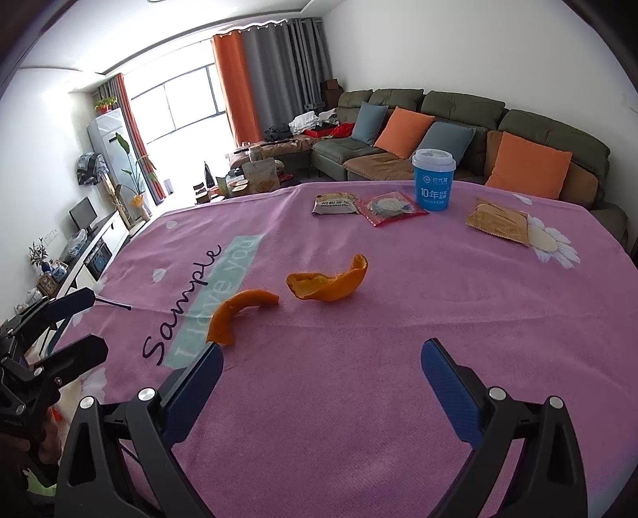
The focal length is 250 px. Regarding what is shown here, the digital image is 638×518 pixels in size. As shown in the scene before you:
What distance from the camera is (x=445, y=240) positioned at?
0.248 m

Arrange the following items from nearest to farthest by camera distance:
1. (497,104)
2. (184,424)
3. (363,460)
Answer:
(184,424) → (363,460) → (497,104)

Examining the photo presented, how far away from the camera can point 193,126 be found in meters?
3.089

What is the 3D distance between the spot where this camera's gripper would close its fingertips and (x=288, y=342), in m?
0.063

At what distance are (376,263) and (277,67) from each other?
3.882 metres

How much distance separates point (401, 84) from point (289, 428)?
265.8 cm

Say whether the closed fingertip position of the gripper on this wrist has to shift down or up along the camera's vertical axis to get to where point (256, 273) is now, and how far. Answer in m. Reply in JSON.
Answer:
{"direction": "up", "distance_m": 0.039}

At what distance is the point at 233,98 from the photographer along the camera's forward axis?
265.7 centimetres

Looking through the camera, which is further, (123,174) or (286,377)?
(123,174)

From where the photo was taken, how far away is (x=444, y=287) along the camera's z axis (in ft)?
0.651

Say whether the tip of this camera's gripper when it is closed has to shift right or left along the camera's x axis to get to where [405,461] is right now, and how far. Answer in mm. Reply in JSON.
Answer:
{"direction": "right", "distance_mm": 48}

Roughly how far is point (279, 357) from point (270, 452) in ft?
0.238

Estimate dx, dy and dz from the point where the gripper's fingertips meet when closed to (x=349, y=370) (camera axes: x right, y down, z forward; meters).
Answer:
(0.018, 0.028, 0.030)

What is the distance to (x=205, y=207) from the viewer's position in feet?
1.387

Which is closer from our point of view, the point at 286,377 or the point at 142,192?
the point at 286,377

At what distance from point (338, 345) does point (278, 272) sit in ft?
0.350

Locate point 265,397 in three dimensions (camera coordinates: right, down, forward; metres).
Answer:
(-0.038, 0.083, 0.151)

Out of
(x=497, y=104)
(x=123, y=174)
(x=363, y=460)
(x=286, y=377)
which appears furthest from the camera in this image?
(x=123, y=174)

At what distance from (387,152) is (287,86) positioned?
2417 millimetres

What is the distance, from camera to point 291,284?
0.203 m

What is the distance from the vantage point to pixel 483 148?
104.5 cm

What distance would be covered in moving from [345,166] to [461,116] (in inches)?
36.28

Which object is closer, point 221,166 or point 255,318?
point 255,318

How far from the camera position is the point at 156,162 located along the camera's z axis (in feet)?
9.810

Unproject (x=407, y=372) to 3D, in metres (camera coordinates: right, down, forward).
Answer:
(0.059, 0.065, 0.150)

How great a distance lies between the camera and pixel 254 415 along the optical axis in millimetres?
142

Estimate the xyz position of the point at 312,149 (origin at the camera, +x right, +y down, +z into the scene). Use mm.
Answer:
(-84, -1245, 2170)
